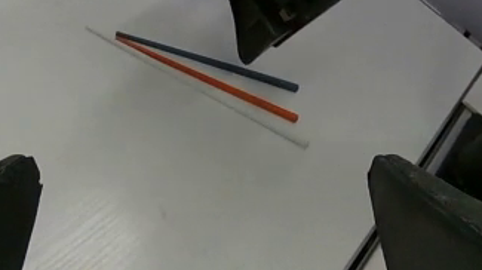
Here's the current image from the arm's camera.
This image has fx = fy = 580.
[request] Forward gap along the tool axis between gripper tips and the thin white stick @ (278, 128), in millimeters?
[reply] Approximately 241 mm
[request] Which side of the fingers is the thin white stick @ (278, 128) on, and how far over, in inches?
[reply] 2.2 in right
